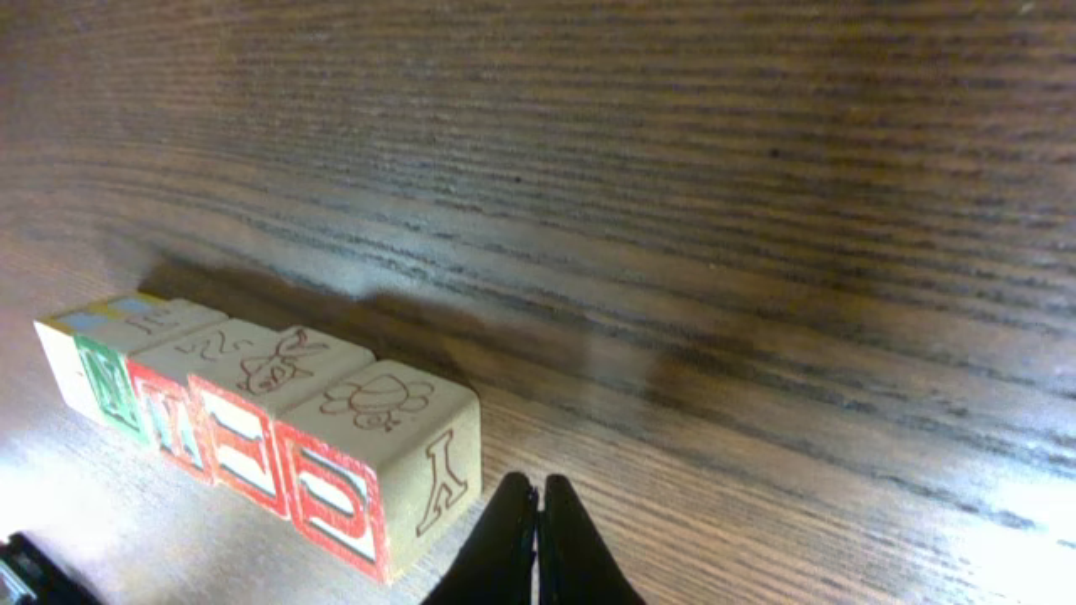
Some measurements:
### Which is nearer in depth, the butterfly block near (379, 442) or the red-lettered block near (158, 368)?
The butterfly block.

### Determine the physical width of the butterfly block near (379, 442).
4.5 cm.

